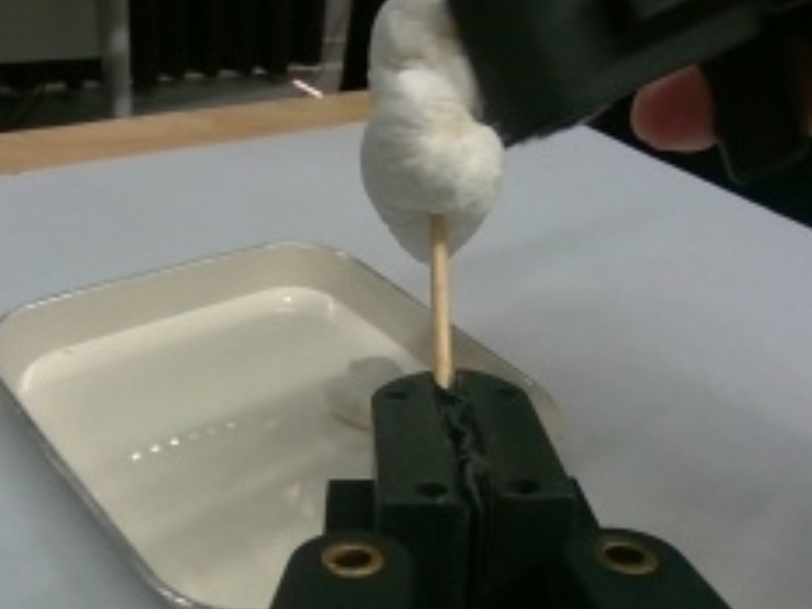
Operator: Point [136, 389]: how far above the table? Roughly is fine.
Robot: 0 cm
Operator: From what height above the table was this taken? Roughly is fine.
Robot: 17 cm
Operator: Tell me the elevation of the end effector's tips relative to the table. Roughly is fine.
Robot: 10 cm
